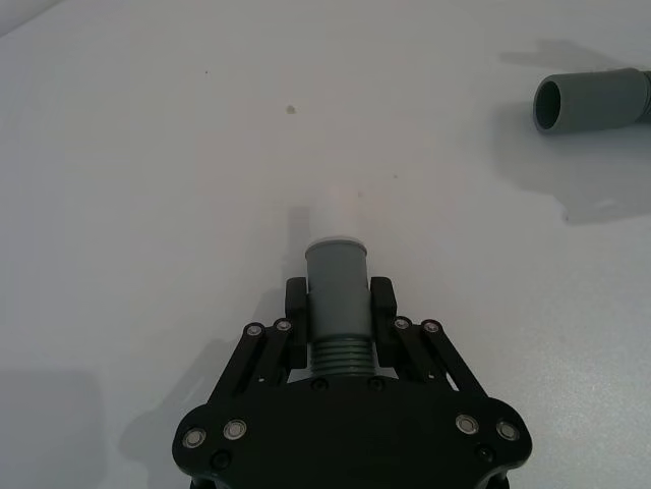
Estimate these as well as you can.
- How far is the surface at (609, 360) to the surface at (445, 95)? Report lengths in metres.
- about 0.167 metres
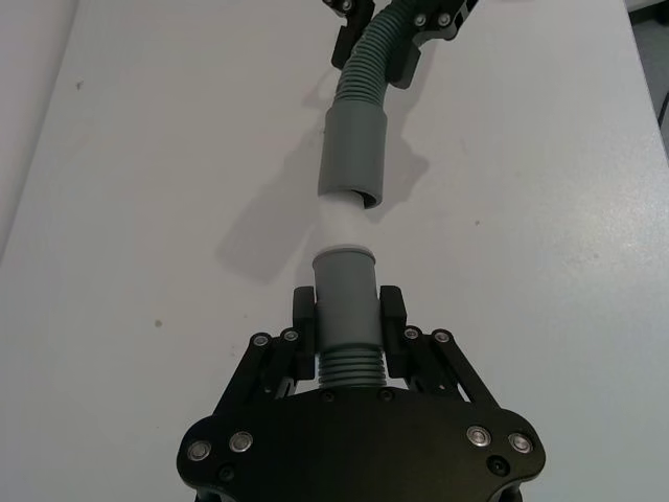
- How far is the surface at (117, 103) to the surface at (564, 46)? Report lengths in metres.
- about 0.406 metres
